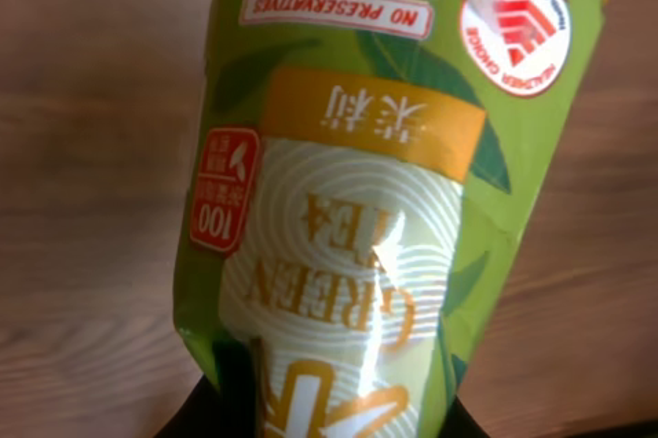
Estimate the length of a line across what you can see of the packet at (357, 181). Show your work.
Physical size ≈ 5.3 cm
Endpoints: (198, 160), (532, 206)
Apparent size = sqrt((532 - 198)^2 + (206 - 160)^2) = 337 px
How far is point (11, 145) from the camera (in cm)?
27.7
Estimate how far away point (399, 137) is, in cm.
6.1
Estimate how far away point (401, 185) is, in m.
0.060
